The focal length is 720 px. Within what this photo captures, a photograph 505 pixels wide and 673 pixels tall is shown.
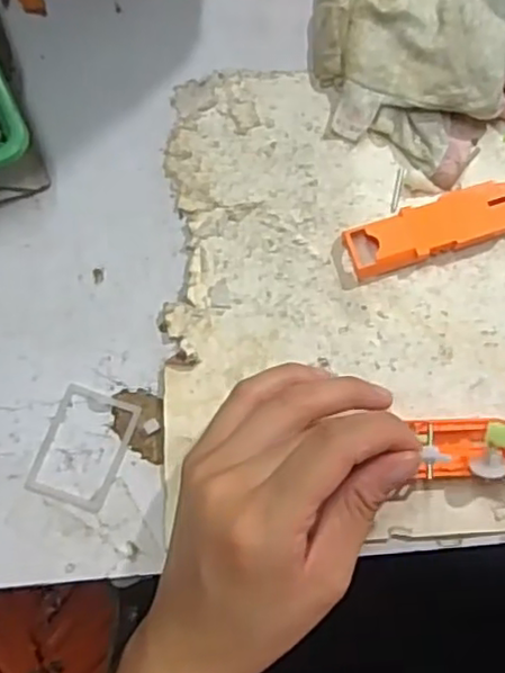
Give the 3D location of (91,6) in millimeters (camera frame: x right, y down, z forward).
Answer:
(-71, -150, 336)

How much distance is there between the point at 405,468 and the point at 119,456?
122mm

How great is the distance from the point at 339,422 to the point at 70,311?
0.449 feet

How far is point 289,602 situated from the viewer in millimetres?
246

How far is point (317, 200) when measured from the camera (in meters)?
0.321

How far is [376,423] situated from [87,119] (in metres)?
0.191

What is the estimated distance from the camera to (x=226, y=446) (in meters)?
0.264

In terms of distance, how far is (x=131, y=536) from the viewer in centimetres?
30.5

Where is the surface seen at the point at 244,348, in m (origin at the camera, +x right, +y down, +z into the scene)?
(-0.002, 0.005, 0.312)

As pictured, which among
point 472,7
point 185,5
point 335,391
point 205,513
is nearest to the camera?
point 205,513

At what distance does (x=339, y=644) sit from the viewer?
1.299ft

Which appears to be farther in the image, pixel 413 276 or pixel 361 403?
pixel 413 276

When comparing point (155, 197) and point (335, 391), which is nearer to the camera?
point (335, 391)

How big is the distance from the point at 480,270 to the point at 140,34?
18.9 centimetres

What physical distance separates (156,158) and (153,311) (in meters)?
0.069

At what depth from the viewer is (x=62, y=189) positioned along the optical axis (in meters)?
0.325

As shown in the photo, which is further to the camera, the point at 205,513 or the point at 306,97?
the point at 306,97

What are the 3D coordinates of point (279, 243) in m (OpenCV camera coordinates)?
(0.013, -0.041, 0.318)

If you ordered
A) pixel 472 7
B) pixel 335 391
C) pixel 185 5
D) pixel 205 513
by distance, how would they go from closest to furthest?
pixel 205 513, pixel 335 391, pixel 472 7, pixel 185 5

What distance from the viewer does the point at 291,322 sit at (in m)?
0.313

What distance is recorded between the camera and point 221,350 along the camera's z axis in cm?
31.2

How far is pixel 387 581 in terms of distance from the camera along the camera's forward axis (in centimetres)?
39.8

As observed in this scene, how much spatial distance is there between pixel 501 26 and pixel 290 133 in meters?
0.104
